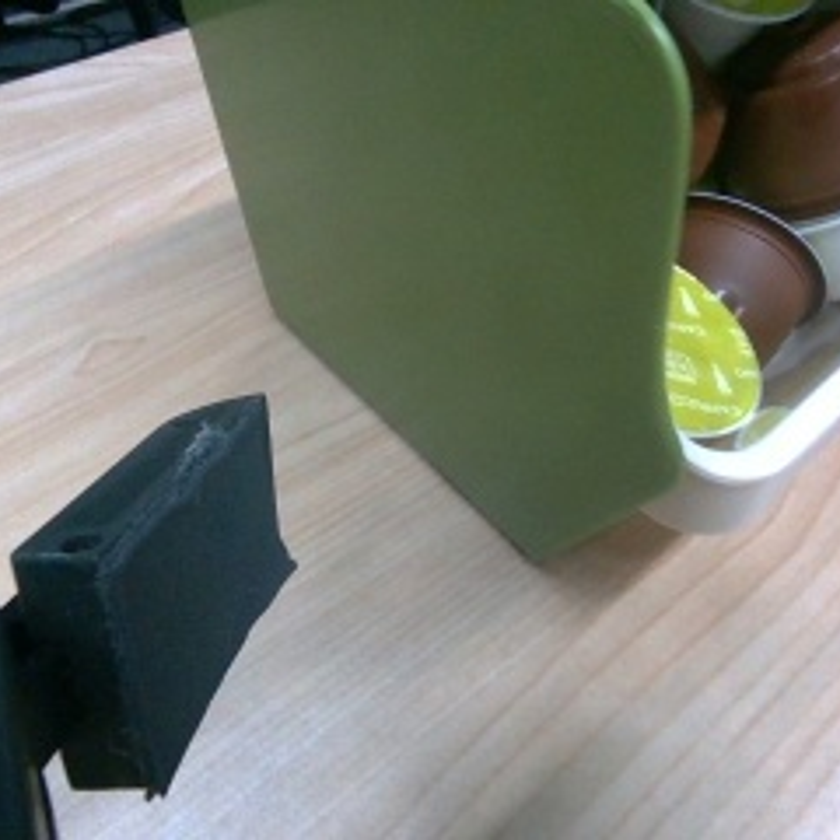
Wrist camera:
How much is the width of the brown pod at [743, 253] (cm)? 2.2 cm
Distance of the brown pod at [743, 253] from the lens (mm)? 174 mm
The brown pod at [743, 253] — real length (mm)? 40 mm
